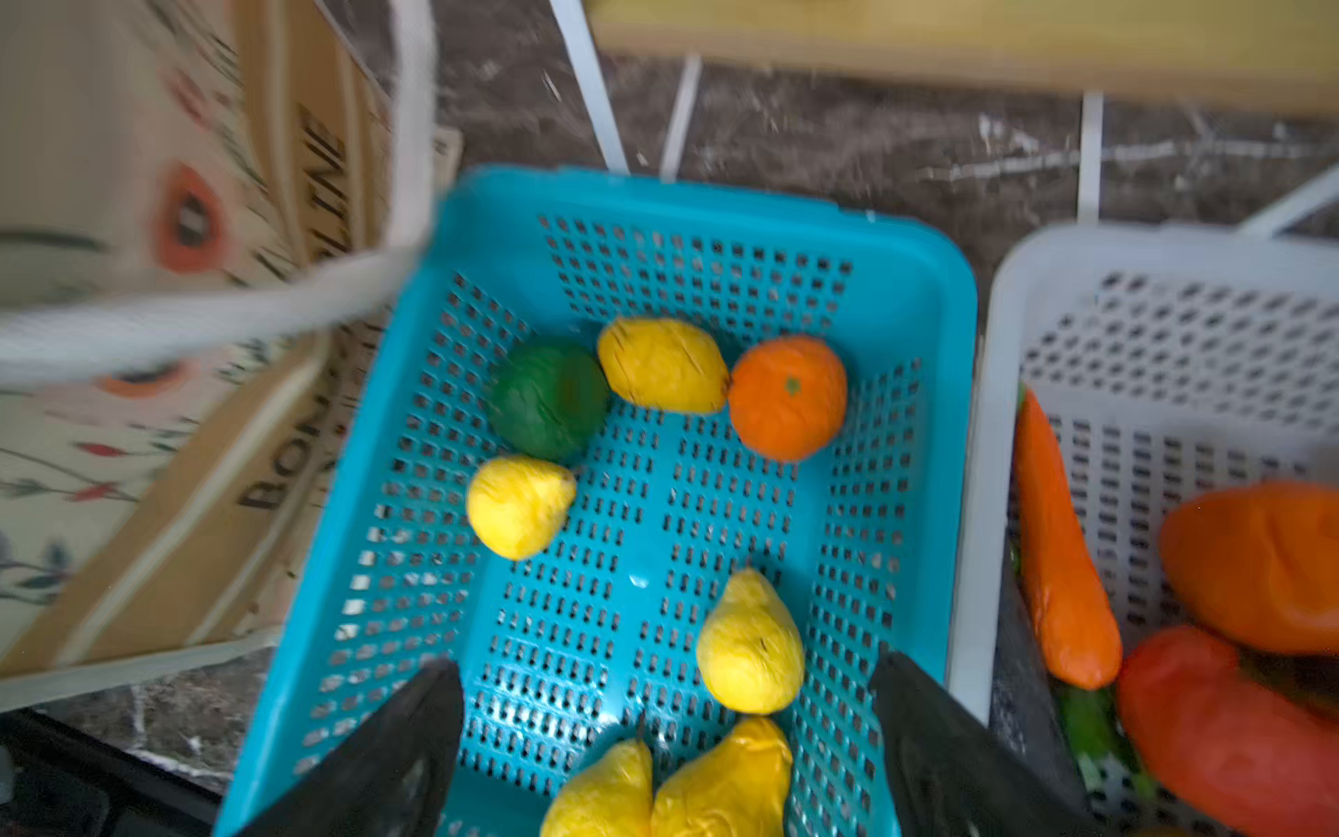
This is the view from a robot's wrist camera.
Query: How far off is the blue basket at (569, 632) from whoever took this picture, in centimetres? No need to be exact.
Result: 29 centimetres
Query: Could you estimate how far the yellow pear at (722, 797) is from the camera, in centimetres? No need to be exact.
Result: 22 centimetres
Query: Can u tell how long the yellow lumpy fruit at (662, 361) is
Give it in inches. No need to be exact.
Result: 3 inches
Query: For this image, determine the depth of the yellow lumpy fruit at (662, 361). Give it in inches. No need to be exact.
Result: 10 inches
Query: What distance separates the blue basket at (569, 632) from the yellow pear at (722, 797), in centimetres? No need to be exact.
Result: 12 centimetres
